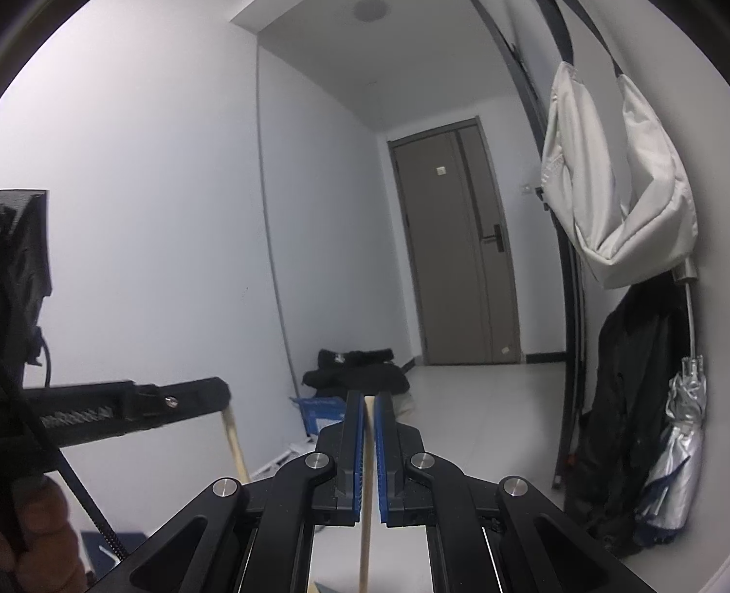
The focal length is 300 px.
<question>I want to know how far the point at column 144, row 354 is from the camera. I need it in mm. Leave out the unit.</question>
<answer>772</answer>
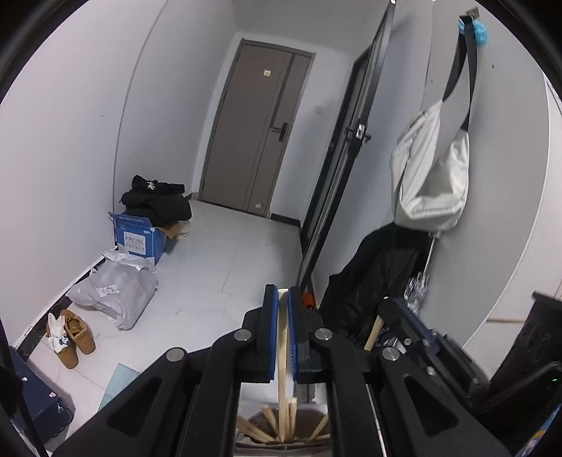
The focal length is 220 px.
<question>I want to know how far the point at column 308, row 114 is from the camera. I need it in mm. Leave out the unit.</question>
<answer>2016</answer>
